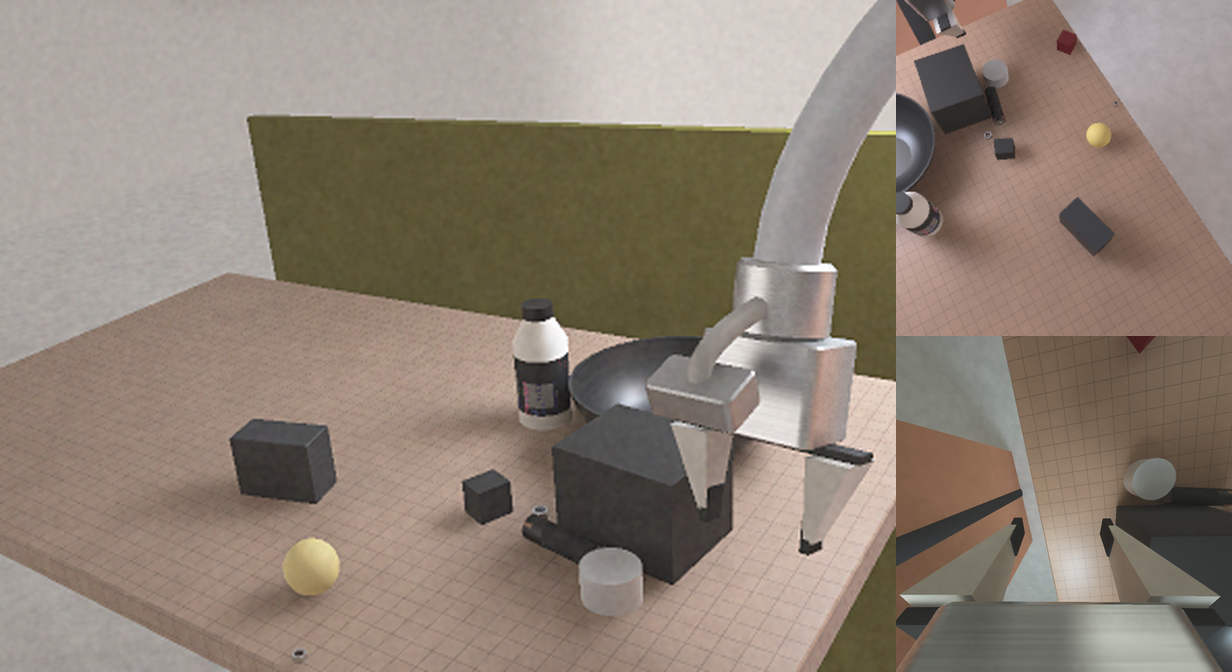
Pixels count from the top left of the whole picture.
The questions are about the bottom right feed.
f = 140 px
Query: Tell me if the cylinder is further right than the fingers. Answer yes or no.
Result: Yes.
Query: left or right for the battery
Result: right
